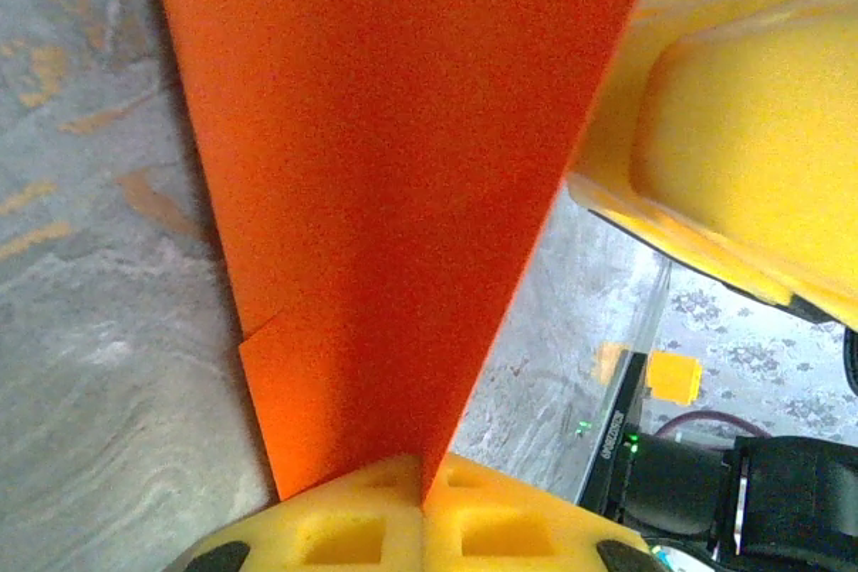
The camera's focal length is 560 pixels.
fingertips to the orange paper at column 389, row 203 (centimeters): 5.4
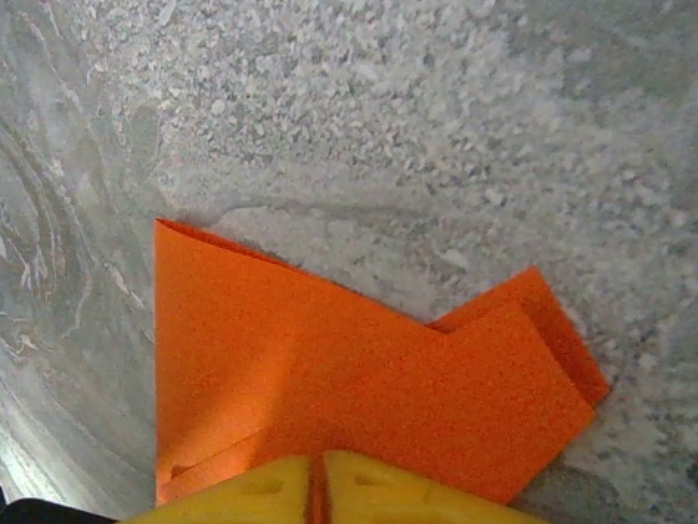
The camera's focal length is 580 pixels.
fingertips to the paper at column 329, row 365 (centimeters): 2.0
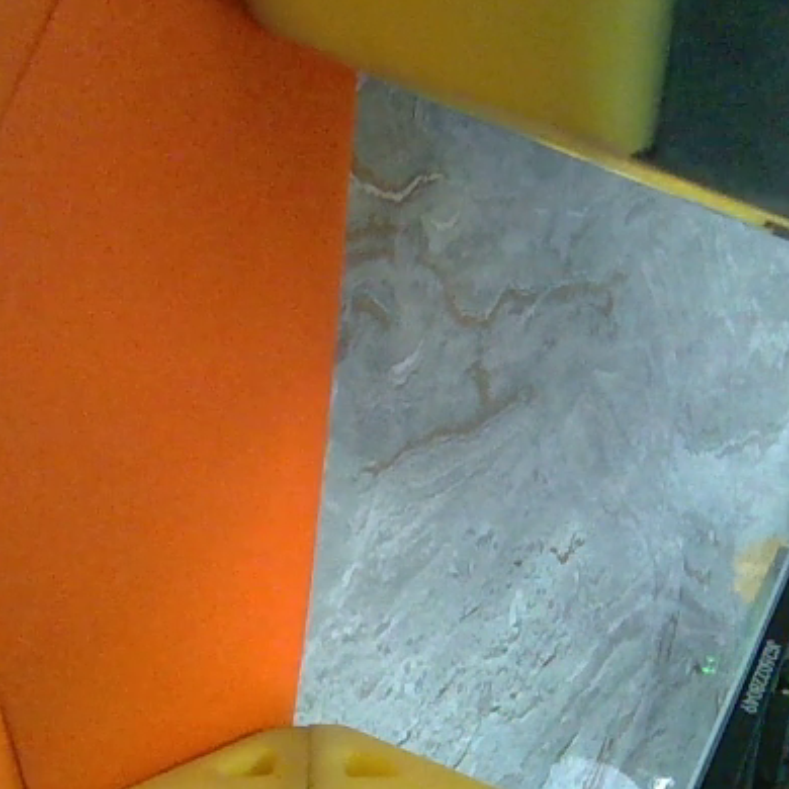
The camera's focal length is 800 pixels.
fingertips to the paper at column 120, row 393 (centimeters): 5.1
